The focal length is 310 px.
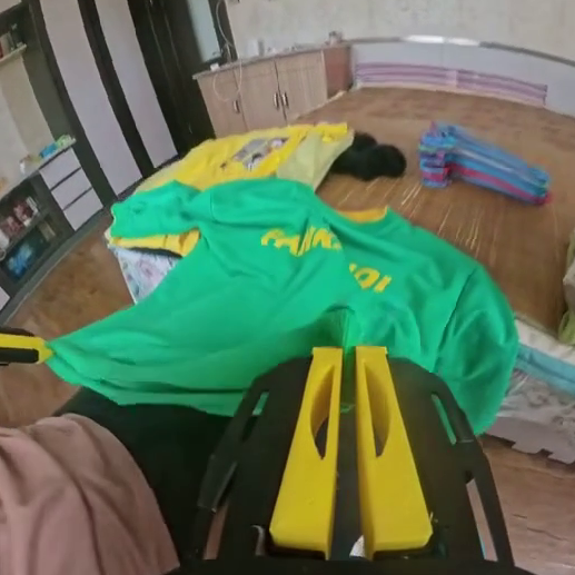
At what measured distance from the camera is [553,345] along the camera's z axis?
35.1 cm

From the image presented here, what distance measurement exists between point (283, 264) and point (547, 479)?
0.93 m

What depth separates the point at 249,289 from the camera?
0.54m

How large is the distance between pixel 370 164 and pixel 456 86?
1.59 metres

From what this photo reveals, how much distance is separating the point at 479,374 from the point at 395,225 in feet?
1.03

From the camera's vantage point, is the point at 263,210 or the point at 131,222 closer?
the point at 263,210

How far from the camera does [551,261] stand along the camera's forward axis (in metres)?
0.47

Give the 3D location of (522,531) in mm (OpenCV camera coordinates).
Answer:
(603, 630, 488)

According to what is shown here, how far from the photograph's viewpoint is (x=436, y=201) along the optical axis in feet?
2.21

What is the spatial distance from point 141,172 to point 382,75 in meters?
2.48

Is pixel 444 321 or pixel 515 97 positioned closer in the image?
pixel 444 321

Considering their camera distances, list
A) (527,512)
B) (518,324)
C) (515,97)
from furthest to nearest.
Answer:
1. (515,97)
2. (527,512)
3. (518,324)

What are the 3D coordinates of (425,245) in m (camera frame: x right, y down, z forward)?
(0.242, -0.083, 0.524)

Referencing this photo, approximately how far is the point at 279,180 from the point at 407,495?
67.6cm

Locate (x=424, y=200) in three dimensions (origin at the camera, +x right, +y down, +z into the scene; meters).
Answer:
(0.311, -0.216, 0.686)

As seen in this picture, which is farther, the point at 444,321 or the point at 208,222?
the point at 208,222

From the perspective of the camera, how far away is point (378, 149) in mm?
797

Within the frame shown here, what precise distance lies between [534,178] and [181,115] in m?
3.56

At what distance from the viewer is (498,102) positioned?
1445 mm

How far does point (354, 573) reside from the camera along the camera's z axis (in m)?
0.04

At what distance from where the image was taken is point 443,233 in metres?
0.58

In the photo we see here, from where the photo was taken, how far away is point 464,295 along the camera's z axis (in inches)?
16.41

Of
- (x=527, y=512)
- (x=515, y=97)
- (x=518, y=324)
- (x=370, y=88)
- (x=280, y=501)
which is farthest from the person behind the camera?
(x=370, y=88)
